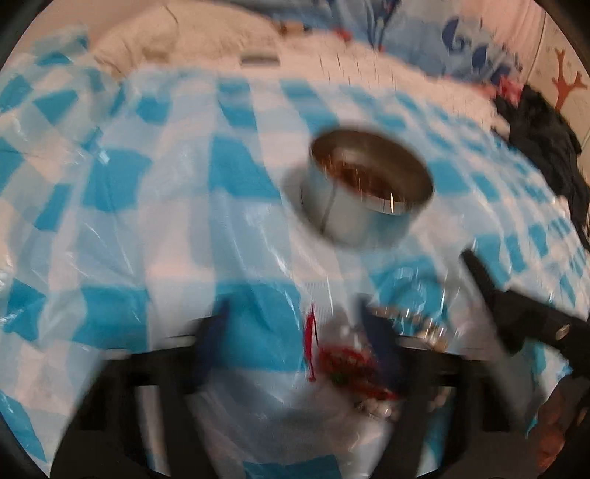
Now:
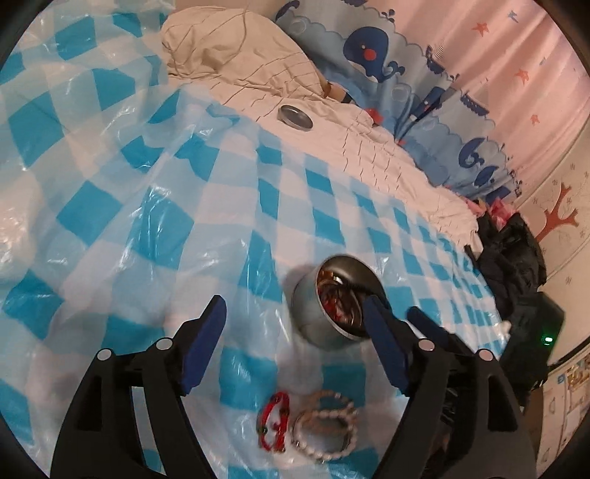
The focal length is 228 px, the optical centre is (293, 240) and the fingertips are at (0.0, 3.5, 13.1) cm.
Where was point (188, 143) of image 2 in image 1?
[137, 106]
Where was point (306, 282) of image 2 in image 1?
[308, 168]
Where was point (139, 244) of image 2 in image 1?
[95, 202]
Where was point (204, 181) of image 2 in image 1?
[160, 127]
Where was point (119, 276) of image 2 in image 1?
[82, 239]
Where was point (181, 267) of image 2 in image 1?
[141, 201]
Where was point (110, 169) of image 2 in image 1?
[76, 165]
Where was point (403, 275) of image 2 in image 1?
[436, 151]
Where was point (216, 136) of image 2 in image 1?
[164, 89]
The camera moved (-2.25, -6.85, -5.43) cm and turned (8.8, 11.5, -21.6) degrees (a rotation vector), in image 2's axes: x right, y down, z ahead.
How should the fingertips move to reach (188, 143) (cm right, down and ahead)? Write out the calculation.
Same point in image 1: (137, 106)
Lens distortion: too large to triangulate
Estimated depth ≈ 21.8 cm
Right of the camera ≈ -11.7 cm
Down from the camera ≈ -10.8 cm
Offset = (right, down, depth) - fingertips = (-11.7, -10.8, 21.8) - (0.0, 3.5, 13.1) = (-11.7, -14.3, 8.7) cm
Between the fingers? no
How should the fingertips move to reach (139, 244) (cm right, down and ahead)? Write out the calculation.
Same point in image 1: (95, 202)
Lens distortion: too large to triangulate
Estimated depth ≈ 14.6 cm
Right of the camera ≈ -11.8 cm
Down from the camera ≈ 0.4 cm
Offset = (right, down, depth) - fingertips = (-11.8, 0.4, 14.6) - (0.0, 3.5, 13.1) = (-11.8, -3.1, 1.5) cm
Between the fingers? no
